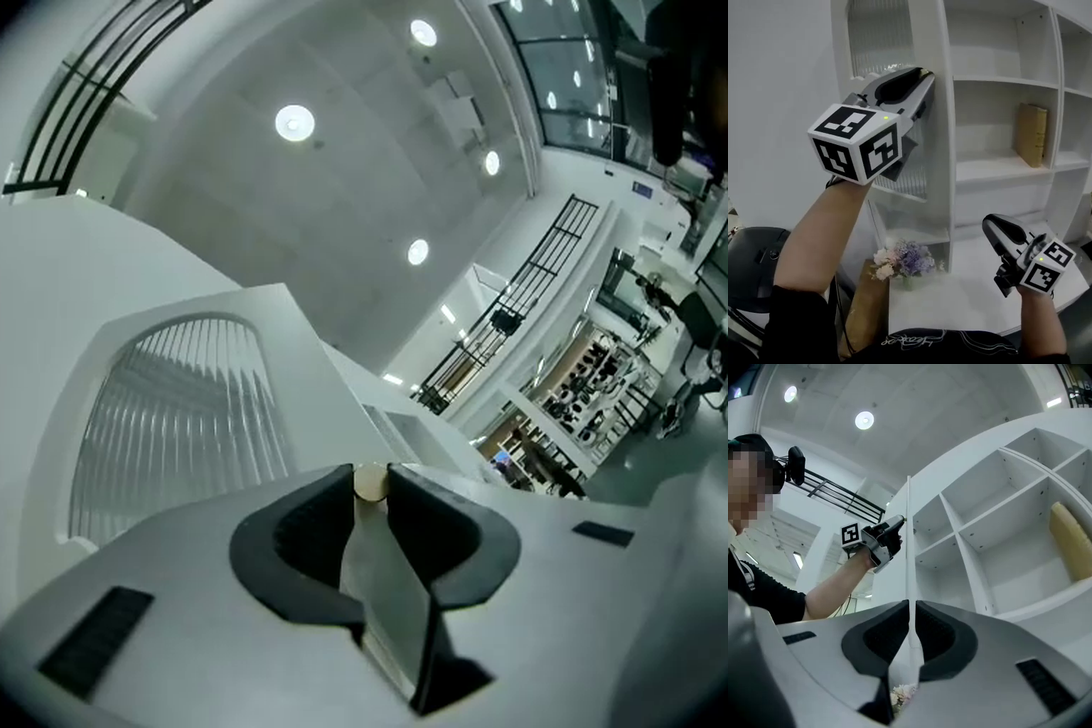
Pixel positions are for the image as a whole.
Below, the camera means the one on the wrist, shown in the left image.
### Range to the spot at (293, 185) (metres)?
3.515 m

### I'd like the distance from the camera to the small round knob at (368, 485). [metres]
0.105 m

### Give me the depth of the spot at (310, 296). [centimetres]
553.9 cm

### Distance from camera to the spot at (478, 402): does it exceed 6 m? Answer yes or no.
no

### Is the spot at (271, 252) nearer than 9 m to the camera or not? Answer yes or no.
yes

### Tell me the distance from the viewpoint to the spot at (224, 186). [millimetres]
2925 mm

